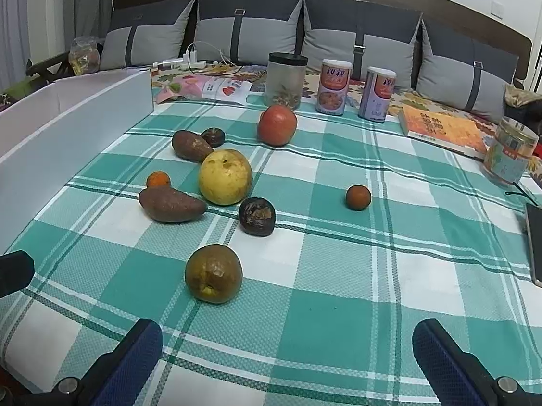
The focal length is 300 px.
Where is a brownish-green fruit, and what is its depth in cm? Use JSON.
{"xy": [213, 274], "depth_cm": 22.2}
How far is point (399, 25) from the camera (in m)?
1.070
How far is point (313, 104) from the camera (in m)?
0.646
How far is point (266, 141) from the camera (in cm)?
45.4
